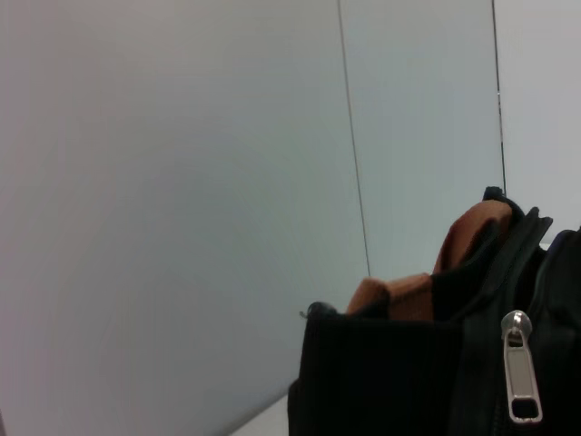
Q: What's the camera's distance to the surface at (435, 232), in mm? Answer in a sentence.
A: The estimated depth of the surface at (435, 232) from the camera is 792 mm.
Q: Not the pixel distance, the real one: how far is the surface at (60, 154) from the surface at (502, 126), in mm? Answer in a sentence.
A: From the surface at (60, 154) to the surface at (502, 126) it is 711 mm.
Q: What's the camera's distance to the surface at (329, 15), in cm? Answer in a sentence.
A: In this image, the depth of the surface at (329, 15) is roughly 60.9 cm.
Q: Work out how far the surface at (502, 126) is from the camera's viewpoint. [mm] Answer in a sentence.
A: The surface at (502, 126) has a depth from the camera of 897 mm.
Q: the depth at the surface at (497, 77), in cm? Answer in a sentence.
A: The surface at (497, 77) sits 87.9 cm from the camera.
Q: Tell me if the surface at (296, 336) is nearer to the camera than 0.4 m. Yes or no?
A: no
